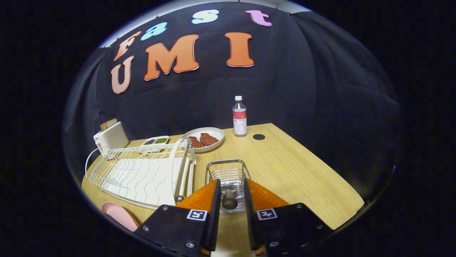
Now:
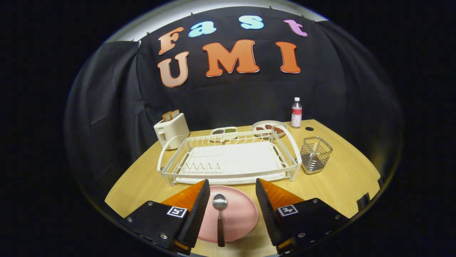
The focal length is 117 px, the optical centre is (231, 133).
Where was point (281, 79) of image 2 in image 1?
[228, 76]
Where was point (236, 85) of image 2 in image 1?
[174, 87]
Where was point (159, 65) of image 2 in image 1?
[111, 71]
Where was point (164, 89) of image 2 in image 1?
[115, 95]
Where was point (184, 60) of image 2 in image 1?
[129, 65]
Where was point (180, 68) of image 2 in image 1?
[125, 73]
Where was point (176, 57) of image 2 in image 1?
[124, 62]
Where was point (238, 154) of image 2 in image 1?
[149, 171]
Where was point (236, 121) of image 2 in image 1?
[176, 128]
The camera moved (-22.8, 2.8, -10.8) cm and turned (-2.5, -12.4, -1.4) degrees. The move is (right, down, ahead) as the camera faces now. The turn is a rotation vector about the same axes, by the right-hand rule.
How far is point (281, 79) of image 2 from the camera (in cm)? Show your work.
Same point in image 1: (228, 76)
Lens distortion: too large to triangulate
Depth by eye ≈ 63.8 cm
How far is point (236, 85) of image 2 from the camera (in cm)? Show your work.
Same point in image 1: (174, 87)
Lens distortion: too large to triangulate
Depth by eye ≈ 69.2 cm
